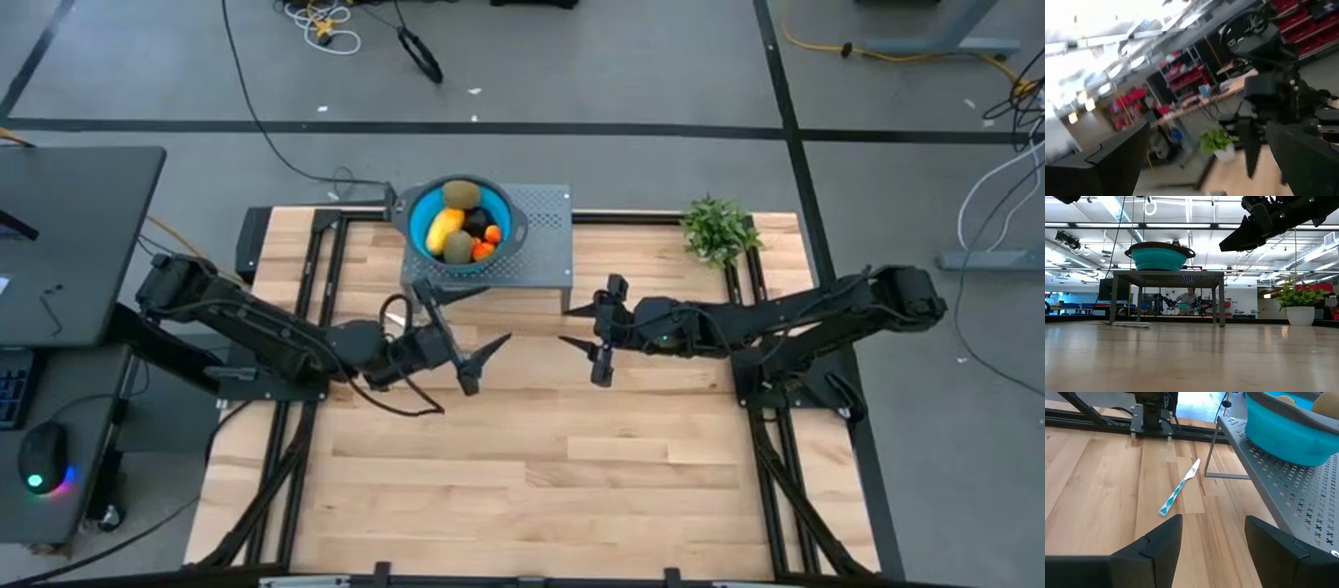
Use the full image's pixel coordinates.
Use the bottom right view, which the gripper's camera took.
Q1. lateral offset of the oval fruit near x=1335, y=405 from the gripper fingers (cm)? Use a full sentence.
A1. The left/right gap between the gripper fingers and the oval fruit near x=1335, y=405 measures 19.0 centimeters to the right.

Q2. The gripper needs to line up with the blue-handled knife near x=1176, y=492; what side-to-side move does that take (cm)? Use a full sentence.
A2. The arm's lateral step to align the jaws with the blue-handled knife near x=1176, y=492 is 6.5 centimeters to the left.

Q3. Work out how far left or right the bowl near x=1295, y=436 is from the claw. In cm, please. Use a full sentence.
A3. The left/right gap between the gripper fingers and the bowl near x=1295, y=436 measures 10.5 centimeters to the right.

Q4. would 8.2 centimeters of forward travel leave the gripper short of the bowl near x=1295, y=436
True or false?
A4. true

Q5. Determine the axial distance between the fingertips and the blue-handled knife near x=1176, y=492. In cm, please. Use a full sentence.
A5. The axial distance from the jaws to the blue-handled knife near x=1176, y=492 is 26.2 centimeters.

